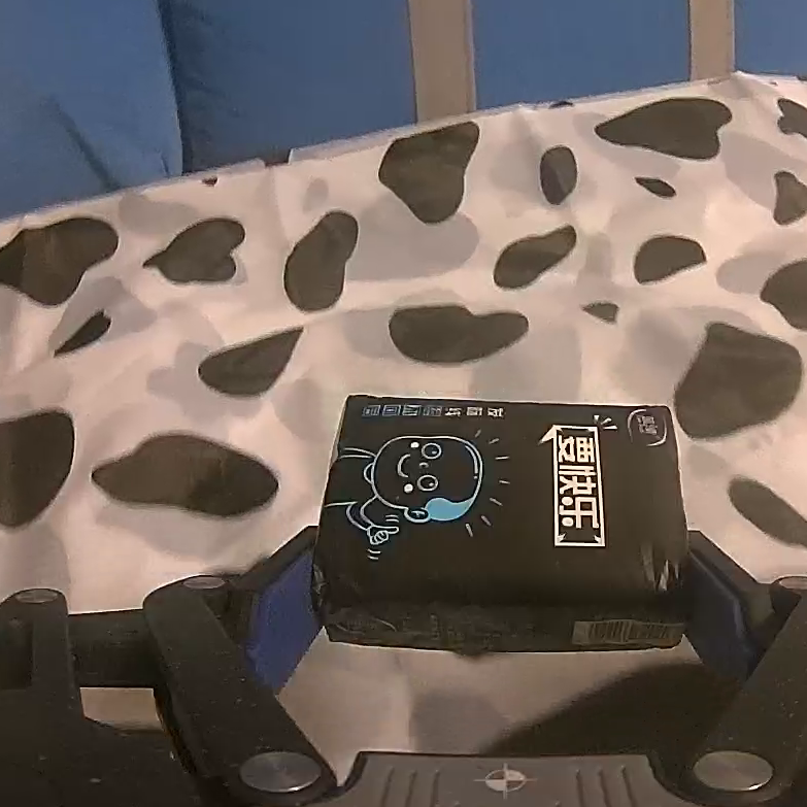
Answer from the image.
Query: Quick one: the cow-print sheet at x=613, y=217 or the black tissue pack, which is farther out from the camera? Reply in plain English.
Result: Ranking the black tissue pack and the cow-print sheet by depth, the farther comes out as the cow-print sheet.
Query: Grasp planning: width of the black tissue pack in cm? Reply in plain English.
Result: The real width of the black tissue pack is roughly 6.7cm.
